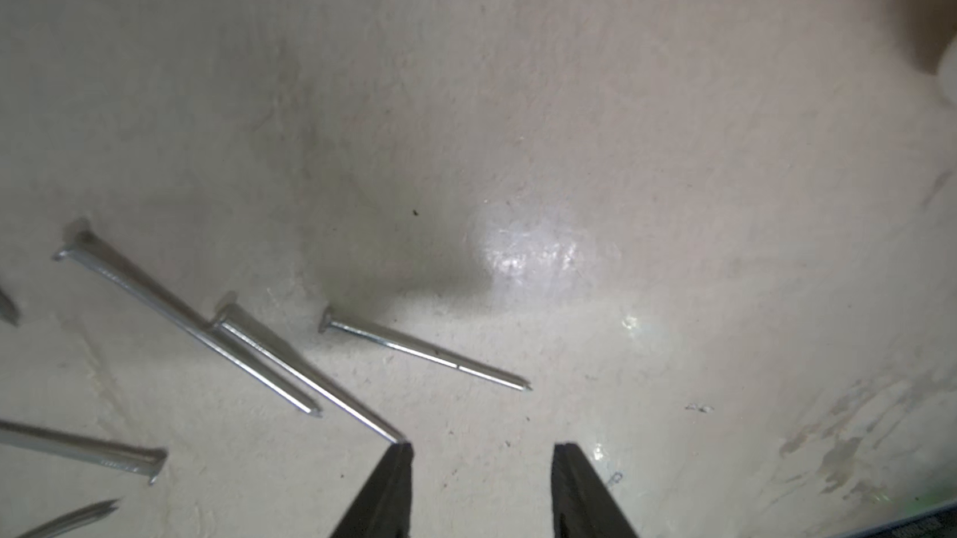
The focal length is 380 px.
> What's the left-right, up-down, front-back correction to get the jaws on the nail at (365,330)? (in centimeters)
3.7 cm left, 1.7 cm up and 2.8 cm forward from the fingertips.
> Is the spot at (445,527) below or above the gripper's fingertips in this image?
The spot at (445,527) appears below the gripper's fingertips in the image.
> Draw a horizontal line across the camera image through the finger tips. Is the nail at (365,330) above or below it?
In the camera image, the nail at (365,330) is above the finger tips.
